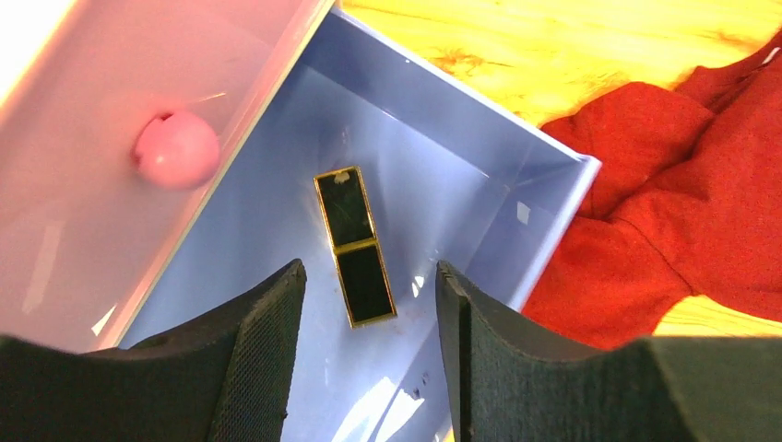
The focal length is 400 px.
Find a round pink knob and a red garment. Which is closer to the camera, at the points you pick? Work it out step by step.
Round pink knob: at (177, 145), depth ~ 9.0 cm
Red garment: at (671, 238), depth ~ 28.1 cm
Compare the depths: 9.0 < 28.1
Closer to the camera: round pink knob
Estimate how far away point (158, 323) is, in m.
0.202
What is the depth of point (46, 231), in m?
0.077
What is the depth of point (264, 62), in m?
0.120
